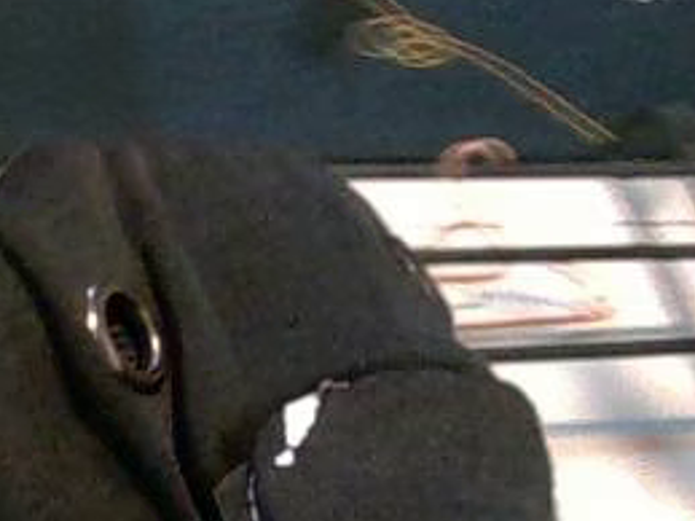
Depth estimate for the bunched black garment located at column 17, row 465, please. Use cm. Reply in plain English.
11.1 centimetres from the camera.
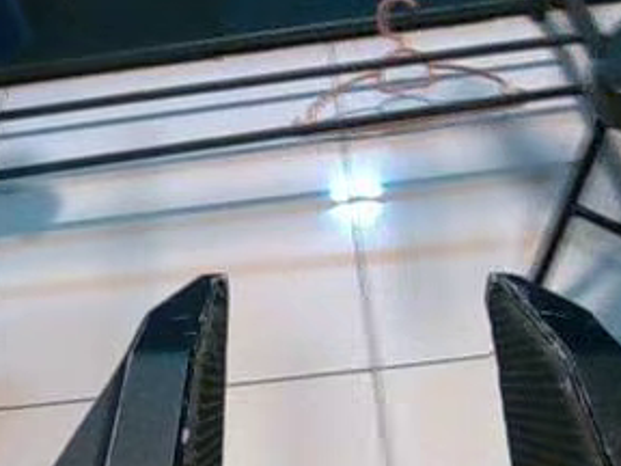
Depth estimate for the spot at column 453, row 247, please. Use cm. Reply in plain English.
107.3 centimetres from the camera.
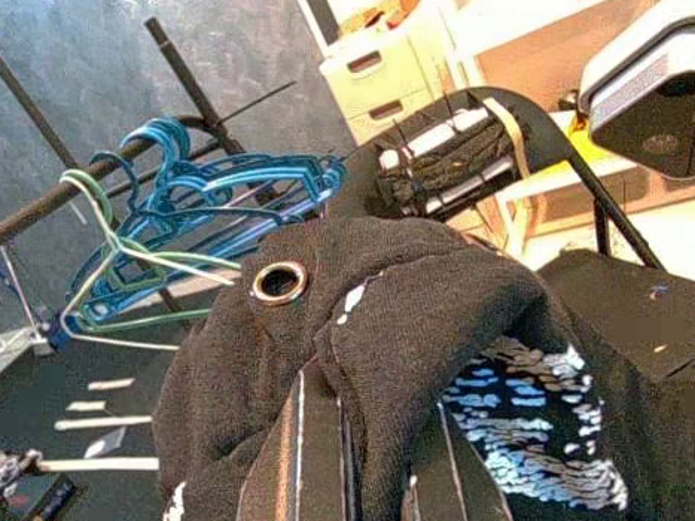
Depth estimate for the spot at column 590, row 471, please. Use cm. Reply in plain English.
10.3 centimetres from the camera.
